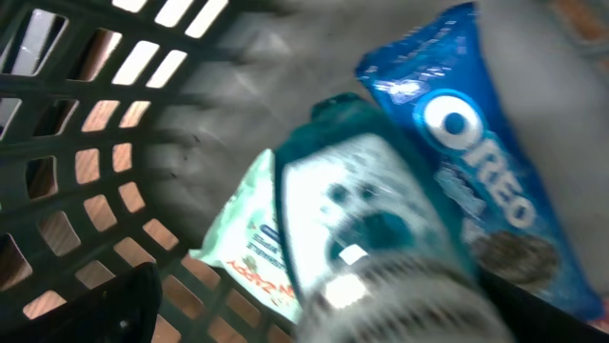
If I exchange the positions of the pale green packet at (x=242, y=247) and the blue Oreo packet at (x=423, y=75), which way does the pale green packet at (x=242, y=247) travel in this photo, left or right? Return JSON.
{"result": "right"}

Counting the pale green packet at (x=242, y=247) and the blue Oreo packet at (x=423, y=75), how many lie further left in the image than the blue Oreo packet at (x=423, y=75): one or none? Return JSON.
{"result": "one"}

